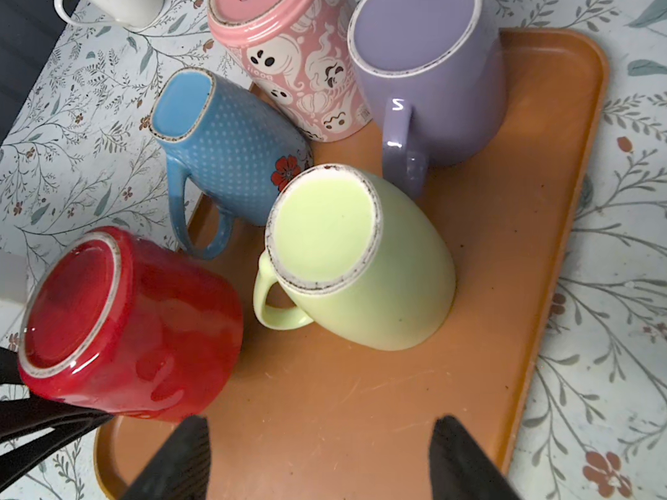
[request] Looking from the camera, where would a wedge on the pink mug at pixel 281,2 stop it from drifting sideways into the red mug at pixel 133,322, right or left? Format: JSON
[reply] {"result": "left"}
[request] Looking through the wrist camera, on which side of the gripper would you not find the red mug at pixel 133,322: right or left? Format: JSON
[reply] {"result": "right"}
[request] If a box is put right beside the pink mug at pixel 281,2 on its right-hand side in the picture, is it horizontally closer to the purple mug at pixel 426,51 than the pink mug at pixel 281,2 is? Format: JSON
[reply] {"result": "yes"}
